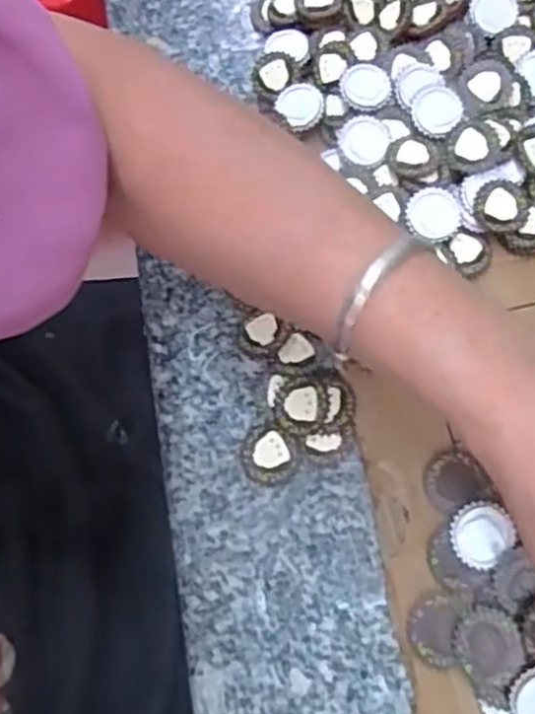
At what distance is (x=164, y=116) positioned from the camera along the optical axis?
256 millimetres

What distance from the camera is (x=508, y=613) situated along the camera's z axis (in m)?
0.317

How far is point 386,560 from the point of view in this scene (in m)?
0.340

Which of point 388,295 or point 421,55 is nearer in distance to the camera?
point 388,295

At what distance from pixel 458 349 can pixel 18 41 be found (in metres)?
0.170

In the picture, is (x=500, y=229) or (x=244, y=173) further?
(x=500, y=229)

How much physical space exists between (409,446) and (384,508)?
0.099 ft

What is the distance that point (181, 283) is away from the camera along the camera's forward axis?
0.386m

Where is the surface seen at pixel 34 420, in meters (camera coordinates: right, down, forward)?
(-0.129, 0.033, 0.435)

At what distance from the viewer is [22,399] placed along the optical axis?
44.4 cm

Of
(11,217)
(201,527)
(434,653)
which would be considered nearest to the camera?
(11,217)

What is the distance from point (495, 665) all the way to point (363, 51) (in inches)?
11.91

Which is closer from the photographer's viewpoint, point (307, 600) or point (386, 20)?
point (307, 600)

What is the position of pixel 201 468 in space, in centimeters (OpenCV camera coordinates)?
(-3.0, 5.2, 36.2)

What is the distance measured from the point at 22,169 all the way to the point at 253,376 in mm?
172

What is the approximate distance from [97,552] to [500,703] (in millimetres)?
215

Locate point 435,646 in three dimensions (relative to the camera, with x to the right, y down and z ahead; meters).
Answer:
(0.072, 0.121, 0.320)

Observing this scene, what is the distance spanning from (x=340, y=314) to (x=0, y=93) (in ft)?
0.420

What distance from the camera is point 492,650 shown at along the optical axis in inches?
12.18

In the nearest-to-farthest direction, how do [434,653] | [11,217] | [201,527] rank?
[11,217] → [434,653] → [201,527]

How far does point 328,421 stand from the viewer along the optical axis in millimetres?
346

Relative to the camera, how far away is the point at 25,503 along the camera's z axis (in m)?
0.359

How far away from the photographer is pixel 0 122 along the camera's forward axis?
0.220m
